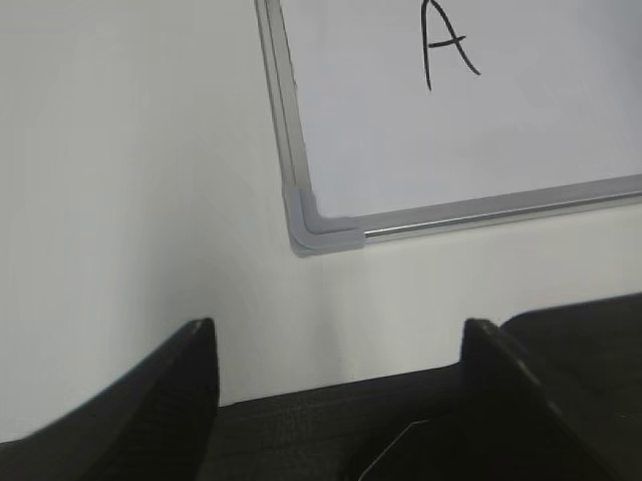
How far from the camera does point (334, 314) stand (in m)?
0.31

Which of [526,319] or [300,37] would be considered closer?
[526,319]

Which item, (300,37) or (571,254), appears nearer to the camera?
(571,254)

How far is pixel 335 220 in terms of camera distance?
32.6 centimetres

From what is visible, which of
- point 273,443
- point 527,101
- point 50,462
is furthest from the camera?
point 527,101

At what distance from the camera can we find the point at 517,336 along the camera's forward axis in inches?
12.14

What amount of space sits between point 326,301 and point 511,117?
0.18 m

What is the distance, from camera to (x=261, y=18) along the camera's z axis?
374 millimetres

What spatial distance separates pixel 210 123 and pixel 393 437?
9.37 inches

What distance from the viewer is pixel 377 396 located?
0.30 meters

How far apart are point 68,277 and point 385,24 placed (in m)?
0.28

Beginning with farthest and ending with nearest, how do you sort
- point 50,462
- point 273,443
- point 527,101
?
1. point 527,101
2. point 273,443
3. point 50,462

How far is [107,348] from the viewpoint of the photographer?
30.4 centimetres

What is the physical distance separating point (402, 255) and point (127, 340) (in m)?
0.18

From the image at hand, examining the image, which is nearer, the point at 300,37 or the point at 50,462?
the point at 50,462

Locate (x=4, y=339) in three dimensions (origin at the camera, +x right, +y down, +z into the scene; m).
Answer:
(-0.194, 0.071, 0.305)

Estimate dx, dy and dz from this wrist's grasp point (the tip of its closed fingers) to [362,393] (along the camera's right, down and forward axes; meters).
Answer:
(0.023, 0.070, 0.178)

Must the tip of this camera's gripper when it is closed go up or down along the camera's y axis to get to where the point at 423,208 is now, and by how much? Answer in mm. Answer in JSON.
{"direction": "up", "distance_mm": 42}

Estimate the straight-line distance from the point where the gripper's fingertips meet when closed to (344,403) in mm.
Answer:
192

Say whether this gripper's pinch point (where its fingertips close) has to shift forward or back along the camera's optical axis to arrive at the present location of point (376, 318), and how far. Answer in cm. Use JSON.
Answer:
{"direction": "forward", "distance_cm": 19.0}

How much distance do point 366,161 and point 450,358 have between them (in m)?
0.14

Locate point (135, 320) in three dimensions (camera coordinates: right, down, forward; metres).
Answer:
(-0.115, 0.060, 0.309)

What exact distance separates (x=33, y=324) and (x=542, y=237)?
32.8cm

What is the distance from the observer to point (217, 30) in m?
0.37

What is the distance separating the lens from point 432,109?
35.2 centimetres

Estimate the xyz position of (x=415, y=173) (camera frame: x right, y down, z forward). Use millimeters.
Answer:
(65, -35, 337)

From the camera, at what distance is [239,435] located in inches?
11.45
